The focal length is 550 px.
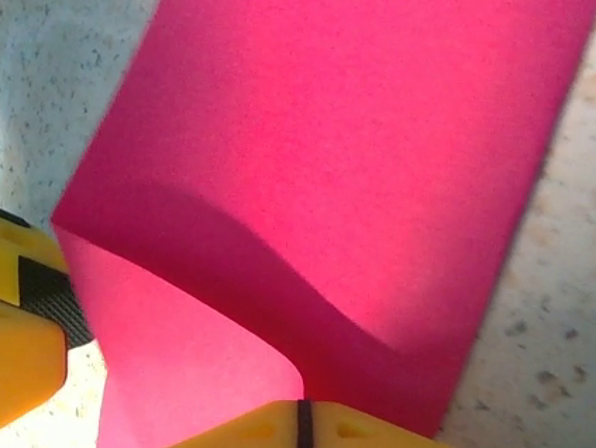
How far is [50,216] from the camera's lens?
18.1 cm

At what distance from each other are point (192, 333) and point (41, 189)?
0.089 meters

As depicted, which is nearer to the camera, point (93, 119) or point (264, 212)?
point (264, 212)

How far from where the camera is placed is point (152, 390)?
0.141 m

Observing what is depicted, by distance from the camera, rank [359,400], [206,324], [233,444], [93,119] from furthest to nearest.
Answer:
[93,119] → [206,324] → [359,400] → [233,444]

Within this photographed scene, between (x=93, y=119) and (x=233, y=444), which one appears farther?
(x=93, y=119)

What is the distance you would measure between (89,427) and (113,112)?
0.327ft

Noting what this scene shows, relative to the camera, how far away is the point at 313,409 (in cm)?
8.4

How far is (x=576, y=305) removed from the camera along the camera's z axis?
78mm

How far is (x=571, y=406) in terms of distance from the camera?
79 mm

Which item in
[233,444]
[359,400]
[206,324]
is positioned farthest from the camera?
[206,324]

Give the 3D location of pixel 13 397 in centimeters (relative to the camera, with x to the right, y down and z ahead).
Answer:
(-5.5, 3.4, 10.6)

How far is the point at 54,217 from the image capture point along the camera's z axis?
0.163 metres

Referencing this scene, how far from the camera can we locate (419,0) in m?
0.090

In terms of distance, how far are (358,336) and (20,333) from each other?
65 millimetres

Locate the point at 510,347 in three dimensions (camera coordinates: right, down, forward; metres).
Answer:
(0.033, 0.019, 0.084)

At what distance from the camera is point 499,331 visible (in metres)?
0.085

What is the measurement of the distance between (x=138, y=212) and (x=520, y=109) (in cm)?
9.6

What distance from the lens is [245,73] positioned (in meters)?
0.115

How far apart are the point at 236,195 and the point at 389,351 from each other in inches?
1.82

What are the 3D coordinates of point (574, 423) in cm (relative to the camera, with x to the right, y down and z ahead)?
(4.0, 2.9, 7.9)

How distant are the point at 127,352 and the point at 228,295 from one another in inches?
1.56

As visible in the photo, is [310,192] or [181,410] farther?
[181,410]
